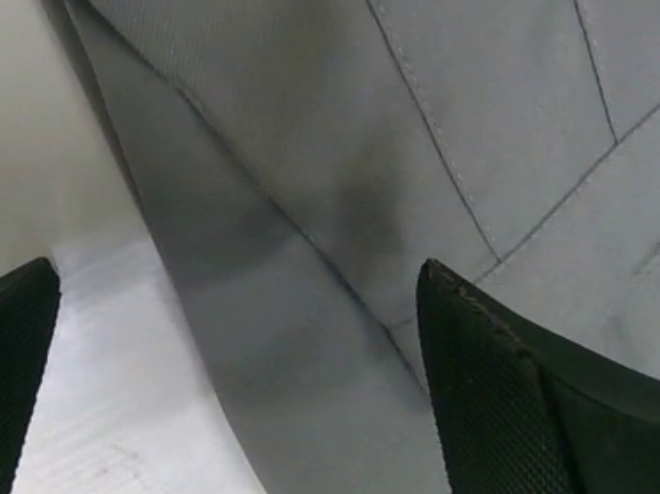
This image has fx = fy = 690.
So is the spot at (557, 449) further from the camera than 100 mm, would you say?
nope
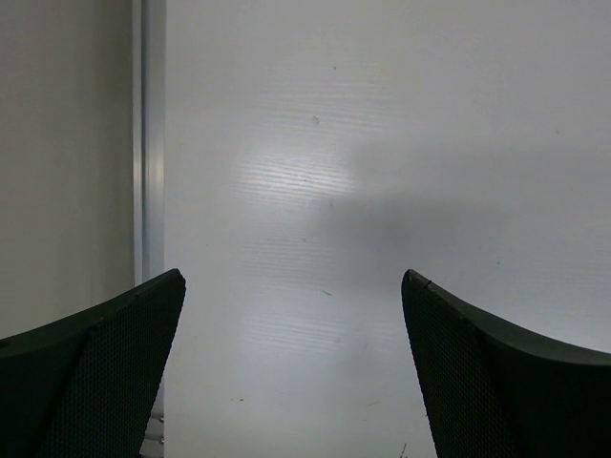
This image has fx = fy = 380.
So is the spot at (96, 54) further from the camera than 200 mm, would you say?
yep
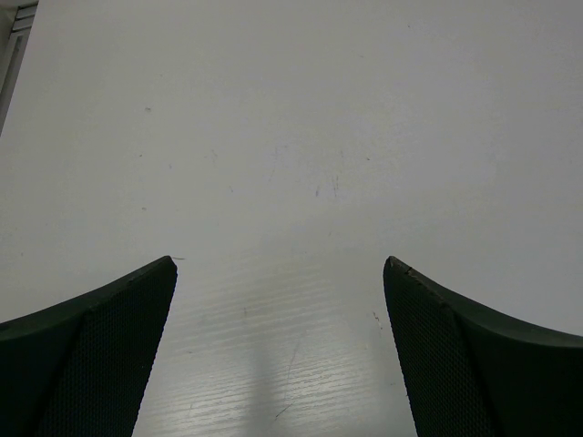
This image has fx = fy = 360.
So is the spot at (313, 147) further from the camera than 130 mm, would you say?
yep
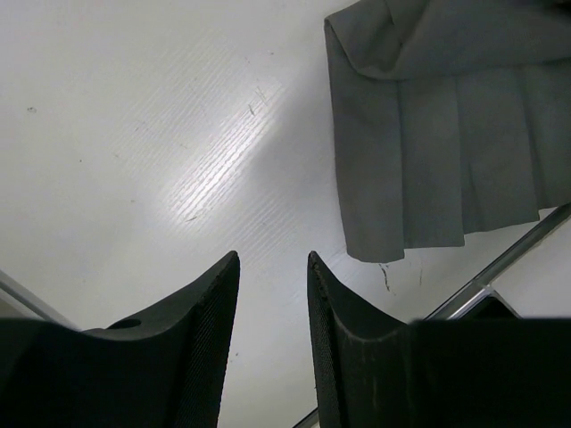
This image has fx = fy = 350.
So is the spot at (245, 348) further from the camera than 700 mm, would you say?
nope
